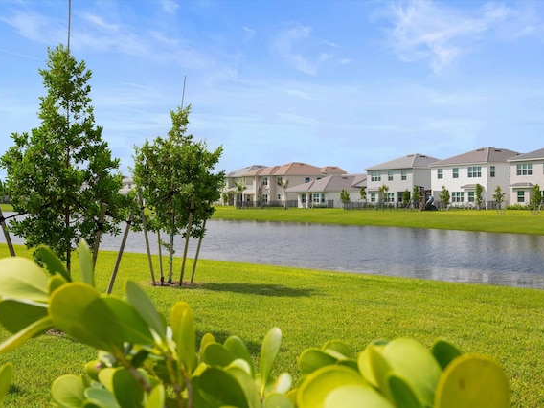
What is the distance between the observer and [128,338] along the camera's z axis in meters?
0.62

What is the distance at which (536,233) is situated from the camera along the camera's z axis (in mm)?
34806

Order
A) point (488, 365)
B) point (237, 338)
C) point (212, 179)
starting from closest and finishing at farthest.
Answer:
point (488, 365) < point (237, 338) < point (212, 179)

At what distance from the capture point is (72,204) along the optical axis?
8.75 m

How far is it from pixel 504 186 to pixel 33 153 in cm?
5846

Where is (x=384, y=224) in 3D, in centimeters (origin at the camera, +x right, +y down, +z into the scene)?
(919, 168, 4517)

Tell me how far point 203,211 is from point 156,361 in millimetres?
12426

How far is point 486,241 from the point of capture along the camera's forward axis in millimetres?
29776

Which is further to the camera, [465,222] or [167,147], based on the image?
[465,222]

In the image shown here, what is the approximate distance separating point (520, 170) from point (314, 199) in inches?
1200

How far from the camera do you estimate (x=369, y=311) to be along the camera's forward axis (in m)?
9.91

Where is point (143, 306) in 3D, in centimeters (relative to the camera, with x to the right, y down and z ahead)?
(-14, 11, 61)

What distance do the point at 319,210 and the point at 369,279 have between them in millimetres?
54359

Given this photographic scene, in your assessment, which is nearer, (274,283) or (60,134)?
(60,134)

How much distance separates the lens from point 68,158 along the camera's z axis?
8.90 m

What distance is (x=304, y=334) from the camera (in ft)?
26.2

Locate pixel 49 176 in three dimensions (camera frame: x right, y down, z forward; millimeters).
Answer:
(-3427, -420, 8601)

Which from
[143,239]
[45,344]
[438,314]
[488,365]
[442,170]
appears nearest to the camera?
[488,365]

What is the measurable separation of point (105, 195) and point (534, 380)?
649cm

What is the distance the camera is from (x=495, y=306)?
11.0 metres

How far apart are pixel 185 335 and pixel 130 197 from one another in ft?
29.8

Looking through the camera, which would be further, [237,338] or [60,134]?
[60,134]

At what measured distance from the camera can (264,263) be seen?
68.7 feet
